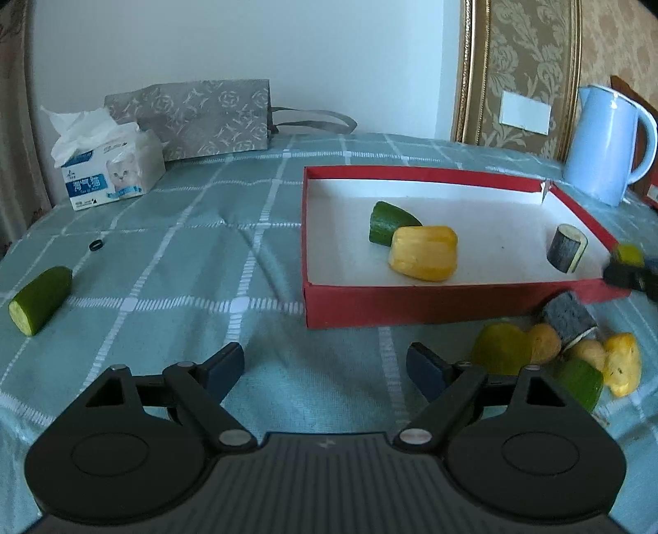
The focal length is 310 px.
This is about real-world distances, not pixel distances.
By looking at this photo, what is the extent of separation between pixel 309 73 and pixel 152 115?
419 mm

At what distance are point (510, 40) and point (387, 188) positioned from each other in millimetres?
639

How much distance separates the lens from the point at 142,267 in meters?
0.22

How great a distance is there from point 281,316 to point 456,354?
0.354 feet

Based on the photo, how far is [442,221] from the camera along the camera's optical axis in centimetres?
28.4

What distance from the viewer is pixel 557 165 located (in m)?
0.56

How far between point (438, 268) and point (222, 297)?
5.85 inches

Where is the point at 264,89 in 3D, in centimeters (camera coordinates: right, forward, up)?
(-9.5, 40.2, 28.0)

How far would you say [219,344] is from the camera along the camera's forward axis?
0.17 m

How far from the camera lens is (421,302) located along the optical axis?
16.7 centimetres

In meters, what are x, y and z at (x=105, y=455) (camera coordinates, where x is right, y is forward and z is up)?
(-0.047, 0.044, -0.038)

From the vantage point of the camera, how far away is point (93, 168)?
29.9cm

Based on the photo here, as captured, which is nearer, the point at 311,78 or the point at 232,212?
the point at 232,212

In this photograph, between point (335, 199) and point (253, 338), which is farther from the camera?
point (335, 199)

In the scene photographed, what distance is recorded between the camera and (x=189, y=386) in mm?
81

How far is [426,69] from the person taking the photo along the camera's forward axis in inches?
24.79

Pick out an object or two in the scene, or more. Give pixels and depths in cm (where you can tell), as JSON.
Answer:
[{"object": "tissue box", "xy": [106, 172], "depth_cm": 30.6}, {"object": "dark-skinned cylinder", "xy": [568, 248], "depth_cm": 21.1}, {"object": "light blue kettle", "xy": [601, 143]}, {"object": "red box", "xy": [411, 172], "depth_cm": 31.7}, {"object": "small black ring", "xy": [96, 245]}, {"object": "grey patterned bag", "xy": [197, 119], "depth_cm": 41.0}]
